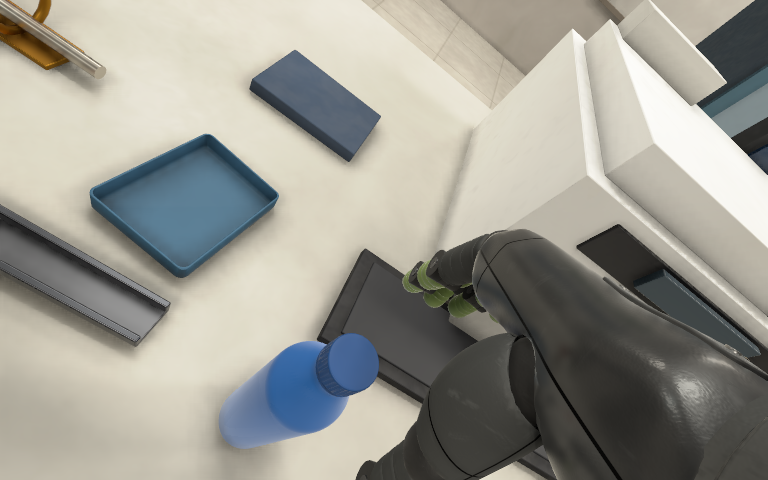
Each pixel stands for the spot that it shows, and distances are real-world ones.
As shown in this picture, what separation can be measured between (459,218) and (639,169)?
314mm

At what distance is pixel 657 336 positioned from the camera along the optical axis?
72 millimetres

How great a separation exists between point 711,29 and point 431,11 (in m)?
2.469

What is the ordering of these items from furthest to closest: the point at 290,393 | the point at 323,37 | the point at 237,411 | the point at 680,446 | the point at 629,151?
the point at 323,37 → the point at 629,151 → the point at 237,411 → the point at 290,393 → the point at 680,446

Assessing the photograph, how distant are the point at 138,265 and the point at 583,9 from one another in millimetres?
4205

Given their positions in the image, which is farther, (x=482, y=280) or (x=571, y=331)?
(x=482, y=280)

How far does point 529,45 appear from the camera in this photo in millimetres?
3671

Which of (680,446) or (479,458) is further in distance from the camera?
(479,458)

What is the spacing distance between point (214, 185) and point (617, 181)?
21.07 inches

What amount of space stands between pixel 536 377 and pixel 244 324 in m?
0.433

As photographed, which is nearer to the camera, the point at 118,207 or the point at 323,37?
the point at 118,207

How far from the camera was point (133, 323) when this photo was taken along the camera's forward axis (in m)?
0.389

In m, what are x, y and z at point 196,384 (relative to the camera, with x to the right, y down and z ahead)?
(-0.206, 0.159, 0.398)

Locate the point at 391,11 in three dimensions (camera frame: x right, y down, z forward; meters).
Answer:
(0.061, -1.843, 2.920)

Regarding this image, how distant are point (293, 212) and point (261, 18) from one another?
0.488 metres

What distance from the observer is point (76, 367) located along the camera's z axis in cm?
35.4

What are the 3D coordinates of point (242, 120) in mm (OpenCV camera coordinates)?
(-239, -202, 612)

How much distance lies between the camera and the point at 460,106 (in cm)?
105.6

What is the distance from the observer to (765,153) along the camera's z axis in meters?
0.796

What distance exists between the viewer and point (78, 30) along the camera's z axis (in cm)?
53.4

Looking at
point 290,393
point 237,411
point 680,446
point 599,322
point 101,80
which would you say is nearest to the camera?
point 680,446

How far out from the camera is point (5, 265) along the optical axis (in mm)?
345

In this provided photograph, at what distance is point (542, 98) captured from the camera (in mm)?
696
